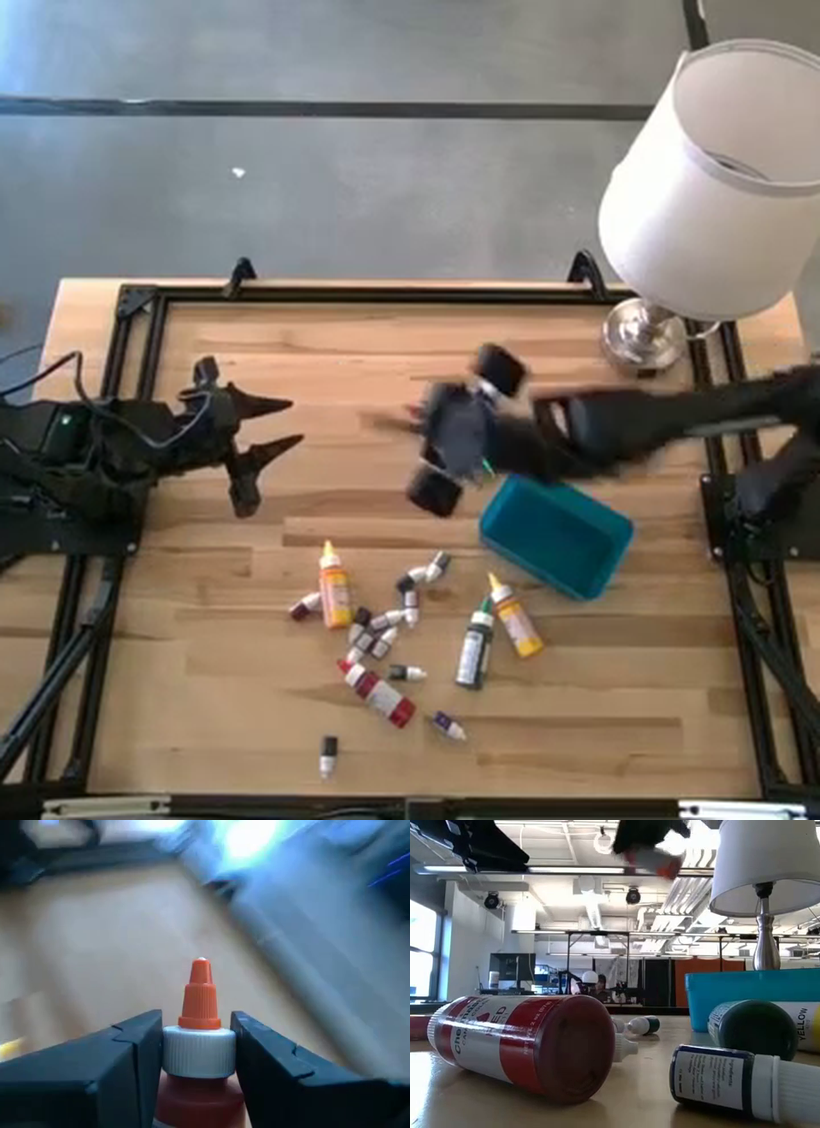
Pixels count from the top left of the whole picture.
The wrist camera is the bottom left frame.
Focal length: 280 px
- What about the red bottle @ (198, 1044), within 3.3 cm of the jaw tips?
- yes
